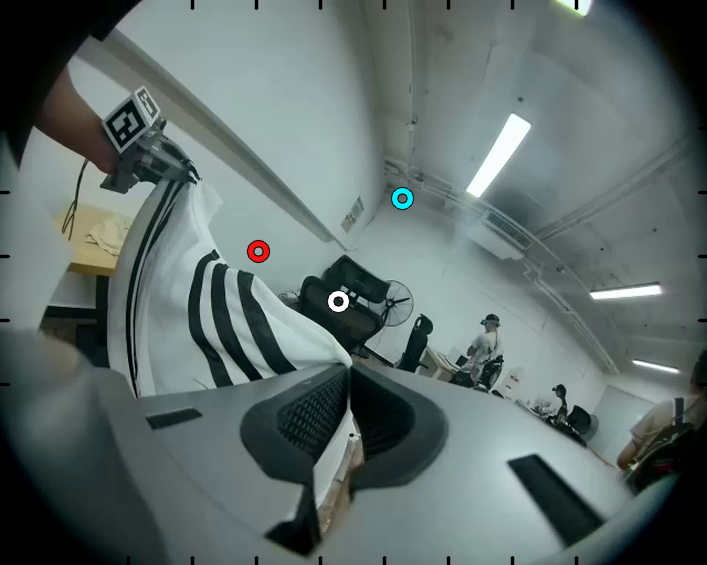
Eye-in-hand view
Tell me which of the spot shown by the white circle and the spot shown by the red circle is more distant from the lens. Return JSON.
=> {"value": "spot shown by the red circle"}
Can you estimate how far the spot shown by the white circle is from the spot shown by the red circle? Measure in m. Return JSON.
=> {"value_m": 1.33}
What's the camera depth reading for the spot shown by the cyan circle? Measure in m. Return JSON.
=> {"value_m": 3.34}
